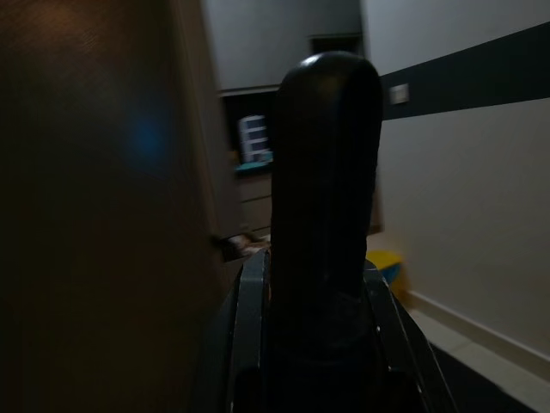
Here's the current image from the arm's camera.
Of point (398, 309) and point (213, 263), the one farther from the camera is point (213, 263).
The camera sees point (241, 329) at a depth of 2.7 inches.
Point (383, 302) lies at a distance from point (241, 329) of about 1.3 inches.
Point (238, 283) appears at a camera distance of 3.2 inches.
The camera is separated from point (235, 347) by 2.6 inches.
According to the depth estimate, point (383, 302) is 3.1 inches from the camera.
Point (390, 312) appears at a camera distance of 3.0 inches.
